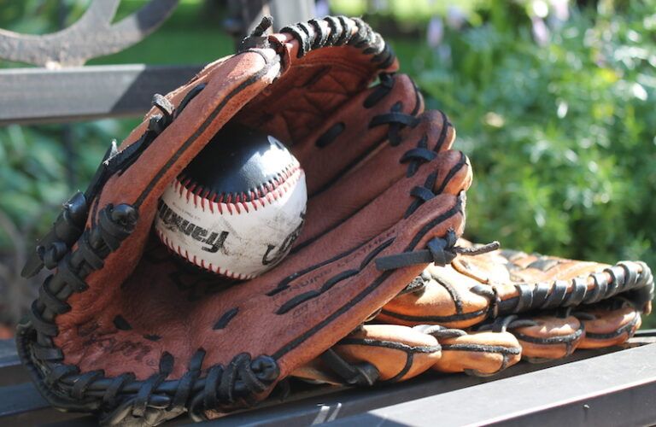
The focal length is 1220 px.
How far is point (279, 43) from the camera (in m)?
0.584
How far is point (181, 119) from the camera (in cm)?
56.8
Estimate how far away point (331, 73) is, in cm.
67.4
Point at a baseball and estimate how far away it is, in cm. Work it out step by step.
Position in the image: (235, 204)
Edges: (184, 257), (286, 148)
Size in the image = sqrt((286 - 184)^2 + (257 - 148)^2) = 149 px
True size ≈ 7.4 cm
Depth = focal length * true size / size in the image = 1220 * 7.4 / 149 = 60.6 cm
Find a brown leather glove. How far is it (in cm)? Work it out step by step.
Position in the image: (490, 316)
Edges: (295, 372), (652, 283)
Size in the image = sqrt((652 - 295)^2 + (372 - 283)^2) = 368 px
True size ≈ 18.9 cm
Depth = focal length * true size / size in the image = 1220 * 18.9 / 368 = 62.7 cm
